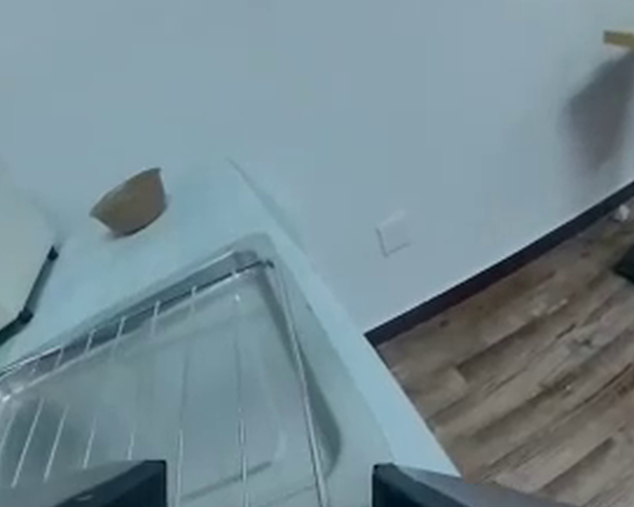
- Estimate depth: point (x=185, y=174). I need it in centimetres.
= 56.1
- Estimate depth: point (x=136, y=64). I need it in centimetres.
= 54.4
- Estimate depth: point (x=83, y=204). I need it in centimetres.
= 60.5
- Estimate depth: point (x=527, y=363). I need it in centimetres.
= 89.1
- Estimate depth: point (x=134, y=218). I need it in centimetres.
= 42.4
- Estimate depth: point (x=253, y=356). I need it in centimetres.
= 20.3
